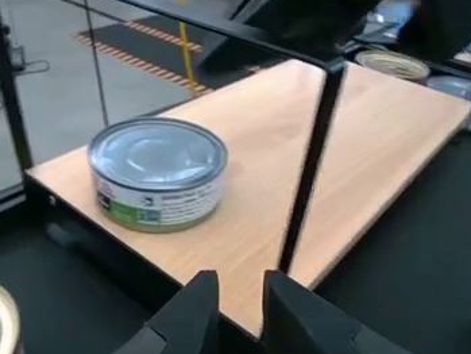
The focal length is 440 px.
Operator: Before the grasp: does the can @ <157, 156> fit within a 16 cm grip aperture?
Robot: Yes
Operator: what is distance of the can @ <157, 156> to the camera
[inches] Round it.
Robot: Roughly 11 in.
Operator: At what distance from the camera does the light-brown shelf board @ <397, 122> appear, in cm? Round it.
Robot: Roughly 41 cm.
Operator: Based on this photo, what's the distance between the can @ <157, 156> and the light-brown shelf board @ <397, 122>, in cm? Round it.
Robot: roughly 26 cm
